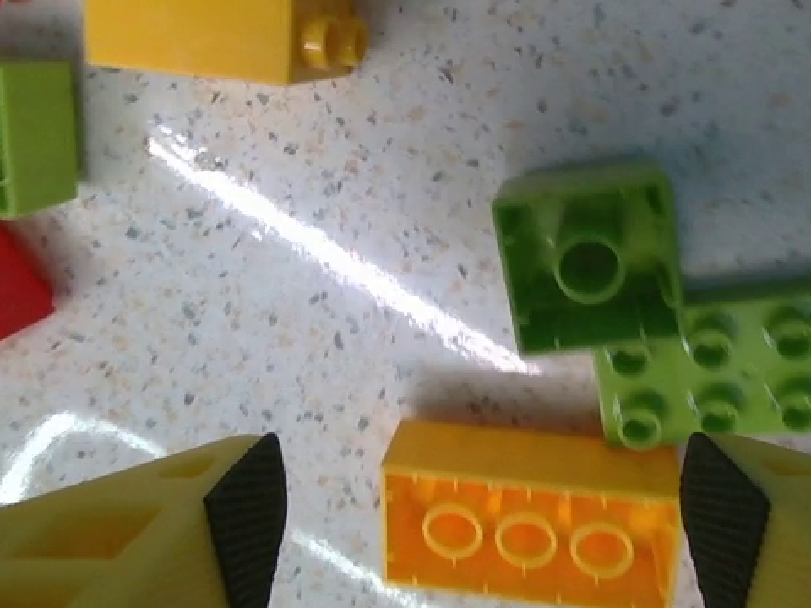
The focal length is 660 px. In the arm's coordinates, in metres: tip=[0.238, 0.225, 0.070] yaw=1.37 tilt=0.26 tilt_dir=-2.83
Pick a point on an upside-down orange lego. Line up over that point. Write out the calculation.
Upside-down orange lego: pixel (531, 527)
Spot straight below the gripper: (506, 358)
Offset right in the image ~ 0.004 m
Offset up in the image ~ -0.042 m
Image right, in the arm's axes = (cos(yaw), sin(yaw)) = (cos(1.37), sin(1.37)) = (0.199, 0.980)
Image up, in the arm's axes = (-sin(yaw), cos(yaw)) = (-0.980, 0.199)
Move = offset right * image right + offset up * image up = 0.004 * (0.199, 0.980) + (-0.042) * (-0.980, 0.199) = (0.042, -0.004) m
Goal = tip + move = (0.238, 0.225) + (0.042, -0.004) = (0.280, 0.221) m
Distance to move = sqrt(0.042**2 + (-0.004)**2) = 0.042 m
Lined up before moving (within 0.02 m)? 0.042 >= 0.02, so no
